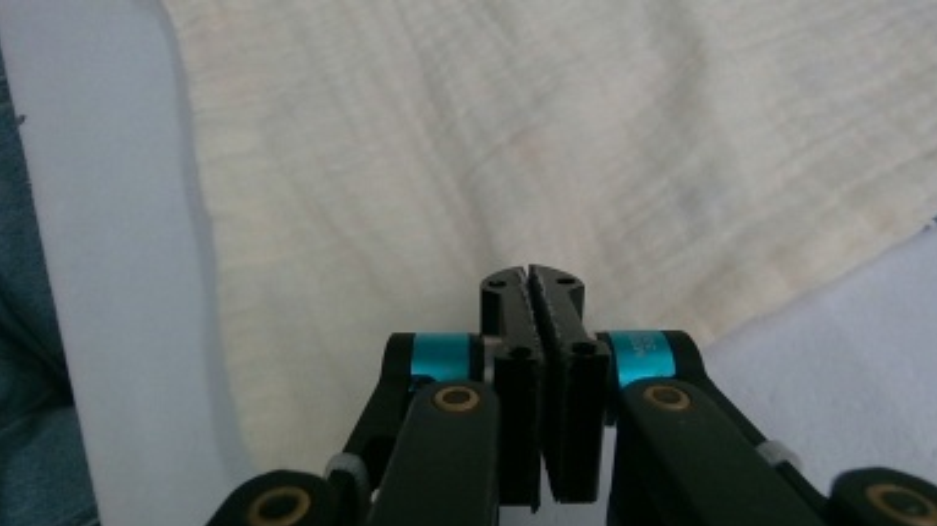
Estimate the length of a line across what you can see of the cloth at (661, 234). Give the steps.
Physical size ≈ 15.9 cm
Opposite edges: (216, 234), (906, 234)
Apparent size = 906 - 216 = 690 px
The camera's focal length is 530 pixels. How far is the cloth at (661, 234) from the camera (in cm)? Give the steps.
Depth = focal length · physical size / apparent size = 530 · 15.9 / 690 = 12.2 cm
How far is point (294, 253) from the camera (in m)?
0.124
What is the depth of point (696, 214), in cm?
12.2
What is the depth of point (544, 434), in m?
0.084
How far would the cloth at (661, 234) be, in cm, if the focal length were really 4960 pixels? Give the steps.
Depth = focal length · physical size / apparent size = 4960 · 15.9 / 690 = 114.3 cm
